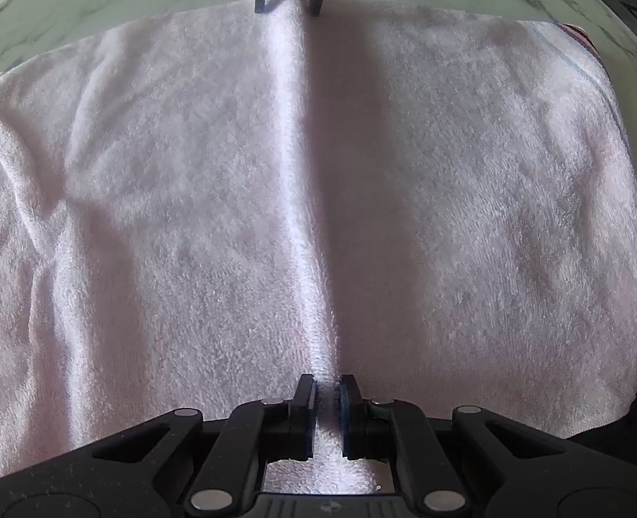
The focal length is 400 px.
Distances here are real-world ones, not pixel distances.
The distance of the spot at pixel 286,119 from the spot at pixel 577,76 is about 25.7cm.
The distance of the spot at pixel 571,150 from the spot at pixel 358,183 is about 16.1cm.
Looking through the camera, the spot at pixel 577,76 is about 26.3cm away.
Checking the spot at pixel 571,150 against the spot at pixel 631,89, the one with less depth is the spot at pixel 571,150.
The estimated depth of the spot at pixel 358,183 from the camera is 21.1cm.
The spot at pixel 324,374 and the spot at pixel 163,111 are 18.1cm apart.
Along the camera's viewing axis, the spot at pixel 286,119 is 21.6cm out.
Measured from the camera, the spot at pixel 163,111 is 22.1cm away.
